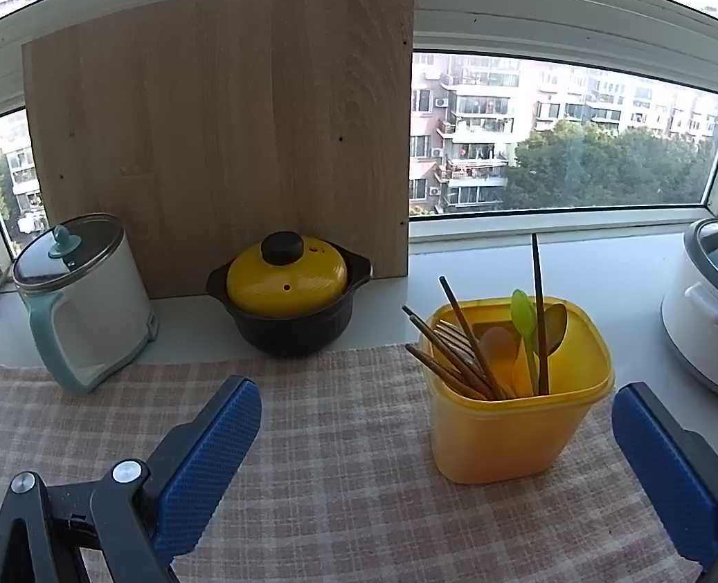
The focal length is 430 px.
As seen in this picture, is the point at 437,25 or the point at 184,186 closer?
the point at 437,25

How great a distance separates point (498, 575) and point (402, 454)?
0.150 metres

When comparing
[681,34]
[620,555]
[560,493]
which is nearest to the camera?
[620,555]

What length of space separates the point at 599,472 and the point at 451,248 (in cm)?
43.6

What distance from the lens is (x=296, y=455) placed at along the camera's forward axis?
399 millimetres

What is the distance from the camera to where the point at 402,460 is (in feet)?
1.279

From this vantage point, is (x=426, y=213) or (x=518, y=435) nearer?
(x=518, y=435)

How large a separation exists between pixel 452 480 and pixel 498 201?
518 mm

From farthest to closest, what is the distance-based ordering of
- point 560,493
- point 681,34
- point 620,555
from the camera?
point 681,34
point 560,493
point 620,555

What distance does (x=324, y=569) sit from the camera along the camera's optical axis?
30.5cm

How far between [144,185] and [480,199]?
0.544 m

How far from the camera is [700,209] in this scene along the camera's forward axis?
29.78 inches

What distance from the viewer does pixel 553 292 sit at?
1.913ft

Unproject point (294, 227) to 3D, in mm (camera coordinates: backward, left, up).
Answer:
(-576, 89, 85)

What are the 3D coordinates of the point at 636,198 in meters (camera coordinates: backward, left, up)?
(-0.739, -0.573, 0.190)

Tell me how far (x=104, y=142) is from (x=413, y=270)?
492 millimetres

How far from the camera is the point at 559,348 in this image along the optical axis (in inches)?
14.33

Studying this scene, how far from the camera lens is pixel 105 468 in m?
0.375

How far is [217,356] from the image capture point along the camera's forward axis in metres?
0.514

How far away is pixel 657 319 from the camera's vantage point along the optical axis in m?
0.517

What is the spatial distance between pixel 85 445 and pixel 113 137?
15.01 inches

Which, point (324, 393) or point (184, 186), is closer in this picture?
point (324, 393)

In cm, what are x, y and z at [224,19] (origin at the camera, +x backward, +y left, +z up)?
(-42.0, 17.6, 31.8)
